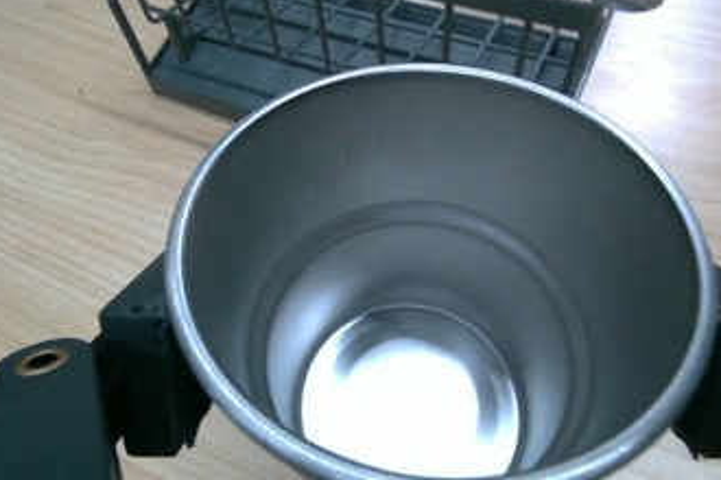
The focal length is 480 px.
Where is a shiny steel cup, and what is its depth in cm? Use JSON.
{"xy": [440, 278], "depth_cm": 12.4}
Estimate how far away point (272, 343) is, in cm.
9.9
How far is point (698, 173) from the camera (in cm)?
22.8
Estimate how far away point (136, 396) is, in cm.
6.9
